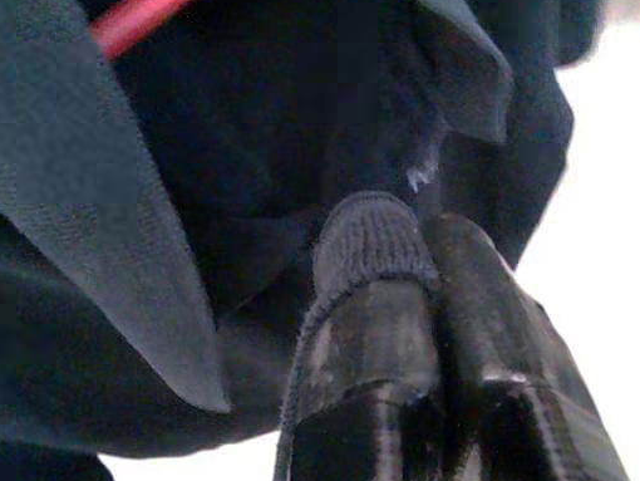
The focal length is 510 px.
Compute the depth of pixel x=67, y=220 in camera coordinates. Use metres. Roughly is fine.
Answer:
0.09 m
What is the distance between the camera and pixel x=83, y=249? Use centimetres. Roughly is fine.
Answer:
9 cm
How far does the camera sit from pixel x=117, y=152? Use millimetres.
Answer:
85 mm
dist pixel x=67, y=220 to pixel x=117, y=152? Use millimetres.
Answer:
14 mm
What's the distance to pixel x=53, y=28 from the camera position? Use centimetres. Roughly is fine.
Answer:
8 cm
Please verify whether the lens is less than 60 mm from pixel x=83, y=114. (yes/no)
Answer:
no
